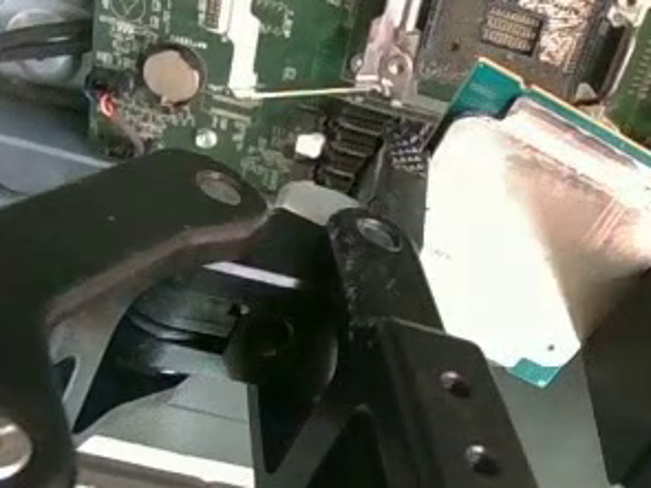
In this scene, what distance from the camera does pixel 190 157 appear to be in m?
0.111

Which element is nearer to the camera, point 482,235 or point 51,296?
point 51,296

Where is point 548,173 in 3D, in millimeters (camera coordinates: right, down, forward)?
(35, -11, 135)

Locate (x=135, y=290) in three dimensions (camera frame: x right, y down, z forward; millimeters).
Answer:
(-19, 5, 92)

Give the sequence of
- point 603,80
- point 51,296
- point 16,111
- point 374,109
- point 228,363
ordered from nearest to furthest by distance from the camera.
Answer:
point 51,296 < point 228,363 < point 603,80 < point 374,109 < point 16,111

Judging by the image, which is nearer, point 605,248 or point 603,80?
point 605,248

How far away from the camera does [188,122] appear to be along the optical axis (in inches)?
13.68

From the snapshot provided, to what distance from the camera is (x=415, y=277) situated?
0.350 ft

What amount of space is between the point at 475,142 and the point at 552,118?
1.2 centimetres

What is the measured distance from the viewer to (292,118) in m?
0.339

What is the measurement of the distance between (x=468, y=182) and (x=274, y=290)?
46mm

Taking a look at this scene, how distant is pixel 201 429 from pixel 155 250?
0.528 feet

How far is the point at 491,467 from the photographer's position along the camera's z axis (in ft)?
0.253

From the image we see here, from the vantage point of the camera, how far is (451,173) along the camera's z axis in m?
0.138

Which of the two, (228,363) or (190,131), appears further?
(190,131)

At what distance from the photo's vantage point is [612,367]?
140mm

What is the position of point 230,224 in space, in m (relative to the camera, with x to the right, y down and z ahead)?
(-0.010, -0.002, 0.102)

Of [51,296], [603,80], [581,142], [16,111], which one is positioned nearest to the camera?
[51,296]

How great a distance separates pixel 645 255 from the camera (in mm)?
140

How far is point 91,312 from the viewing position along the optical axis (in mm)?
86

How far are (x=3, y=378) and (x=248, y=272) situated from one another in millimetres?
39

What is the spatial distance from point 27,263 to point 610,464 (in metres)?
0.089

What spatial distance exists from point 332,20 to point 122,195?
23.2 centimetres
